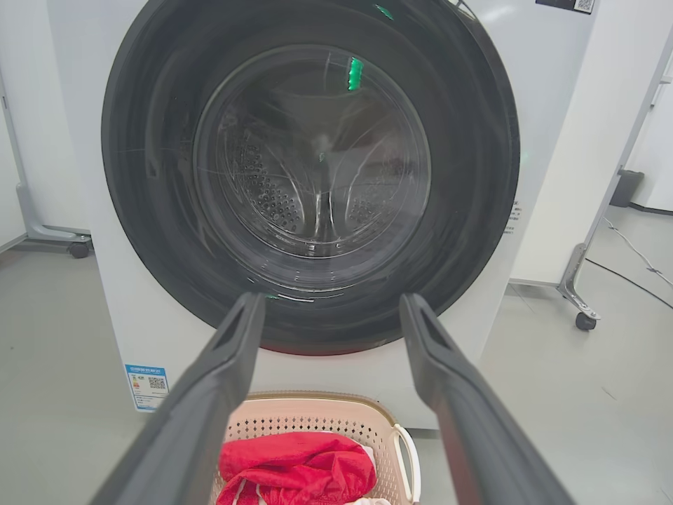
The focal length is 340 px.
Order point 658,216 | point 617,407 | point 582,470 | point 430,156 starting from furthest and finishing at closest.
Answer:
1. point 658,216
2. point 617,407
3. point 582,470
4. point 430,156

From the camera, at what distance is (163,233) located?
1.398 ft

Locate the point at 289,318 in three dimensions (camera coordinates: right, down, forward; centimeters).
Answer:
(-6.2, 9.0, 46.0)

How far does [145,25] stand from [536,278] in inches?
47.84

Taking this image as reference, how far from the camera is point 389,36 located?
32.7 cm

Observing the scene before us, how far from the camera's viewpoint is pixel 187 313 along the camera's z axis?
492 mm

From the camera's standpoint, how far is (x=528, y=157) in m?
0.404

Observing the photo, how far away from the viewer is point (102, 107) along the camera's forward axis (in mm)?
382

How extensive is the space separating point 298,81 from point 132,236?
0.272 m

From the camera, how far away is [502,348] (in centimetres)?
90.7

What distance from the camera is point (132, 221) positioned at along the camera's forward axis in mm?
415

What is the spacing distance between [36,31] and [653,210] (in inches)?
148.31

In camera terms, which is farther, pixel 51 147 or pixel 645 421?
pixel 51 147

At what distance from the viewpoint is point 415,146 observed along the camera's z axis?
0.399m

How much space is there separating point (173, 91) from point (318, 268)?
0.274 metres

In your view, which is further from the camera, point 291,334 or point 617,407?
point 617,407

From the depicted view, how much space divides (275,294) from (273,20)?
1.014ft

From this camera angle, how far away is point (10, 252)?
110.1cm

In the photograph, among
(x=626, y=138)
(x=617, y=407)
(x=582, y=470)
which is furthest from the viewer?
(x=626, y=138)

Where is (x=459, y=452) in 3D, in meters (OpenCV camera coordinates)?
(0.023, 0.037, 0.060)

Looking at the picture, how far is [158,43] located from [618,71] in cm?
106.4

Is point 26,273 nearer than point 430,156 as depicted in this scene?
No

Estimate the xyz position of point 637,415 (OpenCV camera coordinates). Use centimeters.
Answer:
(67.5, 36.4, 71.9)
